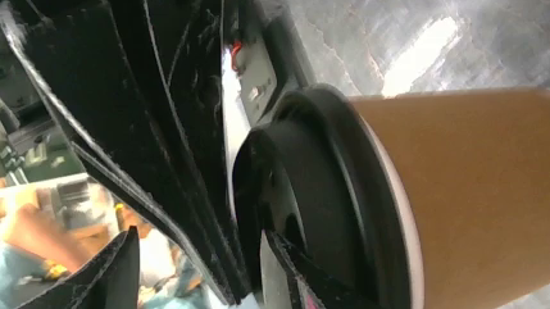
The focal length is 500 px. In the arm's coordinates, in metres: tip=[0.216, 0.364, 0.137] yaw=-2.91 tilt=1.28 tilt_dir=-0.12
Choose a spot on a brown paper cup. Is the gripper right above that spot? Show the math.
Brown paper cup: pixel (505, 177)
Spot straight below the gripper: (536, 172)
Error right in the image ≈ 0.036 m (measured in the arm's xy plane; from this camera angle, the point appears left of the landing spot)
Error up in the image ≈ 0.030 m
Image right, in the arm's axes = (cos(yaw), sin(yaw)) = (cos(-2.91), sin(-2.91)) = (-0.973, -0.230)
Image up, in the arm's axes = (-sin(yaw), cos(yaw)) = (0.230, -0.973)
Move = error right · image right + error up · image up = 0.036 · (-0.973, -0.230) + 0.030 · (0.230, -0.973) = (-0.028, -0.037) m
Goal = tip + move = (0.216, 0.364) + (-0.028, -0.037) = (0.188, 0.327) m
Distance to move = √((-0.028)² + (-0.037)²) = 0.046 m
Lined up (within 0.02 m)? 0.046 ≥ 0.02, so no
